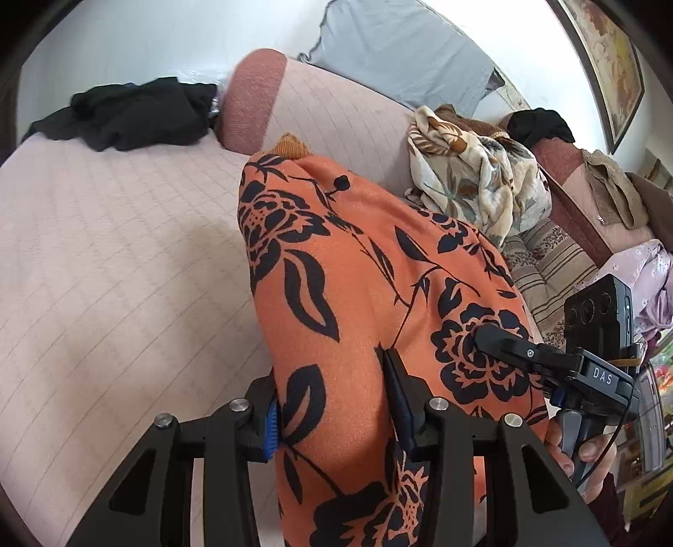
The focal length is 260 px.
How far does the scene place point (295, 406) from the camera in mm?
81

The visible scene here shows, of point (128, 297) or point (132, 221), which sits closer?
point (128, 297)

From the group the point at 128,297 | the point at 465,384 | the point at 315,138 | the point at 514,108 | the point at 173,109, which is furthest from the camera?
the point at 514,108

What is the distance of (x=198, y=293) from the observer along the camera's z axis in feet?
0.688

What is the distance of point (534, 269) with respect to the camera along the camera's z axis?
0.606 metres

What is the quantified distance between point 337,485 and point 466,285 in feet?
0.498

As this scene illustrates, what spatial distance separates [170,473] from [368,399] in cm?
7.0

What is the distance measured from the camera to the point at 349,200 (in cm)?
16.1

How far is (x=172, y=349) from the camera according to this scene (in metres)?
0.168

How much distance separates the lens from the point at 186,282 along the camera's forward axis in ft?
0.686

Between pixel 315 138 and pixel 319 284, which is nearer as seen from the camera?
pixel 319 284

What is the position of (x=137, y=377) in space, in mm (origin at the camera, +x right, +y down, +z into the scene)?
(-146, 66, 140)

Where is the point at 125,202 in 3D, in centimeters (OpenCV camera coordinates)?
(-25.6, -10.4, 22.3)

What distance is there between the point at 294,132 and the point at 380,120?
198mm

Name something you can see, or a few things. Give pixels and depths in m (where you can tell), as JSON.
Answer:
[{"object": "pink armrest", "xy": [253, 101], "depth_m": 0.377}, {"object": "black garment", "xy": [126, 112]}, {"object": "pale quilted sofa seat", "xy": [105, 261]}, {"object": "grey pillow", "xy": [400, 55]}, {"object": "cream floral cloth", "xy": [475, 185], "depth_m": 0.502}]

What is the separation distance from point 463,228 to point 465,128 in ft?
1.674

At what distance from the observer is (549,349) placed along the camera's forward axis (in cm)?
13.0

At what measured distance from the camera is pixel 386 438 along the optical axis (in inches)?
3.18
